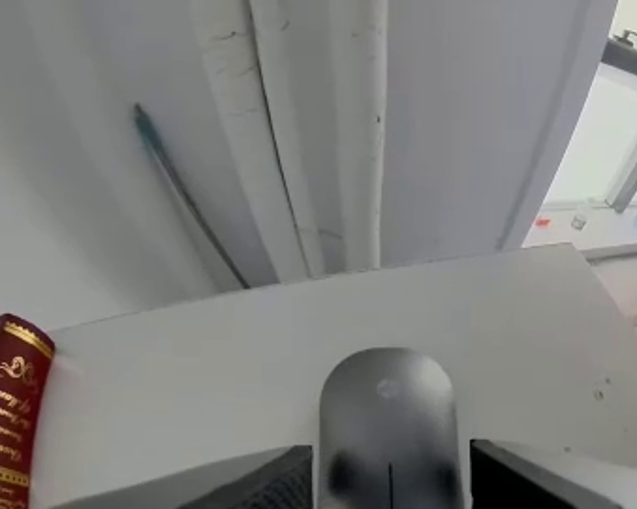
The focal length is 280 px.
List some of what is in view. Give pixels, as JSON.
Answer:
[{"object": "silver mouse", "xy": [388, 419]}]

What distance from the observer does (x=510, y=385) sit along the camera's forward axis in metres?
0.114

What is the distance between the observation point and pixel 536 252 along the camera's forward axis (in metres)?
0.172

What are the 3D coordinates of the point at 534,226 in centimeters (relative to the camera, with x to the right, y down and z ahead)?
(95.8, -16.1, 104.8)

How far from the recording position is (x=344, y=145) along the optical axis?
0.461 metres

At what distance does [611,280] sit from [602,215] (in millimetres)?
350

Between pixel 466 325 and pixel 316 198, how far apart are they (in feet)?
1.429

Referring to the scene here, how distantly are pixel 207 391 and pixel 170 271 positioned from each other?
616mm

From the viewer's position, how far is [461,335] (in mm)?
141

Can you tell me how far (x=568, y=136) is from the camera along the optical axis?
58.8 cm

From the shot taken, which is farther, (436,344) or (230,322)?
(230,322)

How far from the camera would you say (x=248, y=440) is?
125mm

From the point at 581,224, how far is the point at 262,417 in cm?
148.9

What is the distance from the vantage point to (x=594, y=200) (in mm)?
1015

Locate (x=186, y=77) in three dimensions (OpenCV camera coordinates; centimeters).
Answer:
(-27.2, -35.3, 53.2)

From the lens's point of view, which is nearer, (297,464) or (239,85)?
(297,464)

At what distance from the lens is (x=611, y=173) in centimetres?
89.6

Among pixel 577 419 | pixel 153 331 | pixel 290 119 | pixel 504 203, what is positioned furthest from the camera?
pixel 504 203
